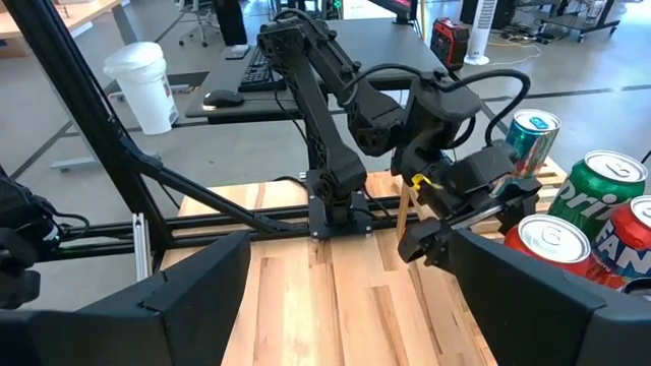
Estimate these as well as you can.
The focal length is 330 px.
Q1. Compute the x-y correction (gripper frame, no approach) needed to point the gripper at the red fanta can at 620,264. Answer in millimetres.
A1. 272 millimetres to the right, 123 millimetres down.

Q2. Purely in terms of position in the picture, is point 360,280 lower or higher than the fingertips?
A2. Lower.

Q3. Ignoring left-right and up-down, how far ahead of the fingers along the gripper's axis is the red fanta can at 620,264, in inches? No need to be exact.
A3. ~7 inches.

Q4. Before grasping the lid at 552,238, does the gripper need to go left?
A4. No.

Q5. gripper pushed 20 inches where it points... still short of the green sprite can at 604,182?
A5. No.

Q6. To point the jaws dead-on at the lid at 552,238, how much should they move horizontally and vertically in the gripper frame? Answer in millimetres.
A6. 187 millimetres to the right, 86 millimetres down.

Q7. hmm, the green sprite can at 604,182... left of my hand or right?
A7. Right.

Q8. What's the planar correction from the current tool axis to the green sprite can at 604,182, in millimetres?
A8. 281 millimetres to the right, 60 millimetres down.

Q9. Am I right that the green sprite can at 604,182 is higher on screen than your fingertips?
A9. Yes.

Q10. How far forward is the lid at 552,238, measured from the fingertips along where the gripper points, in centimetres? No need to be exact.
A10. ~15 centimetres.

